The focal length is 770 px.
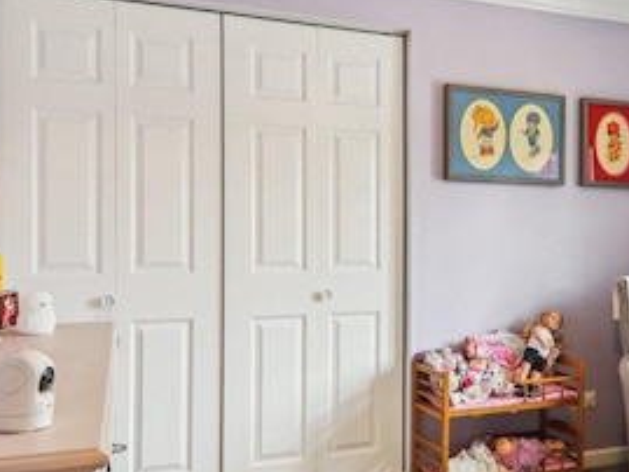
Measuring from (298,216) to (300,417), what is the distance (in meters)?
0.87

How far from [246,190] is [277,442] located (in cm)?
108

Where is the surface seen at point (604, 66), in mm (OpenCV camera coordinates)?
(1477, -876, 3757)

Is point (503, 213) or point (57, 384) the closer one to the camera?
point (57, 384)

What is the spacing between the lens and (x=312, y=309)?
3.42 meters

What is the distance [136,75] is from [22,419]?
2352 millimetres

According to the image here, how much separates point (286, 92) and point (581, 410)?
189 centimetres

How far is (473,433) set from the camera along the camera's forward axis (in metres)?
3.54

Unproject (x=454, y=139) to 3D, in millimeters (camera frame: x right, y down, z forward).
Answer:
(650, -448, 3509)

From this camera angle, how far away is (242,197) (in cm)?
335

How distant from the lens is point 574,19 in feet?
12.2

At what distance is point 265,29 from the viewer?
11.2ft

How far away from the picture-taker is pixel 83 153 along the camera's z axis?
10.6ft

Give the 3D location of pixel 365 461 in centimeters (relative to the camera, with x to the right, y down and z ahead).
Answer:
(24, 102, 347)

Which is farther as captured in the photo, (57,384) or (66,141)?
(66,141)

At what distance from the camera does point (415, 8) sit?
3510 mm

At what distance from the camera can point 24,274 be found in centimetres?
318

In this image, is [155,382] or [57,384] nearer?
[57,384]

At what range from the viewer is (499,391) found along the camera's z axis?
330cm

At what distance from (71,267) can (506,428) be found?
202 cm

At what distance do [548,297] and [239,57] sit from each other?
1798 mm
